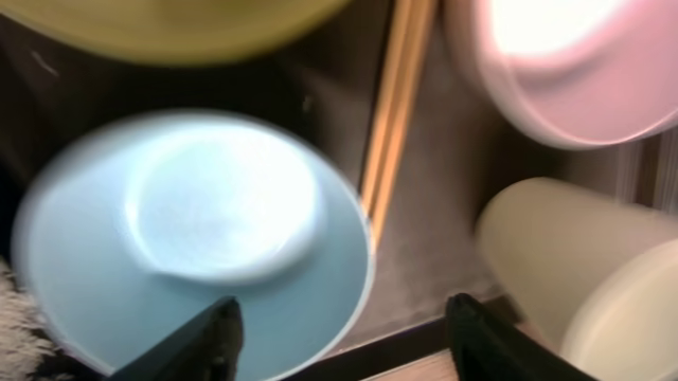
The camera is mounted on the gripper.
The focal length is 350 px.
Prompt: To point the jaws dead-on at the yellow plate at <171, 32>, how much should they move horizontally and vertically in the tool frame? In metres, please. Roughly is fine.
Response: Move 0.06 metres left and 0.07 metres up.

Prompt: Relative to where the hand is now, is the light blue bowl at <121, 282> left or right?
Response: Left, no doubt.

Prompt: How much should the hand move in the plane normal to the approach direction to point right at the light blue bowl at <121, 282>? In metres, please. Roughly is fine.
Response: It's 0.10 metres left and 0.03 metres down.

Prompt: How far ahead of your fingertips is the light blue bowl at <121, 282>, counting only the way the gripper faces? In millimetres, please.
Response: About 46 millimetres.

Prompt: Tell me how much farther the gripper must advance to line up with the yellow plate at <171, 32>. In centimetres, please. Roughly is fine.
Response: Roughly 7 centimetres.

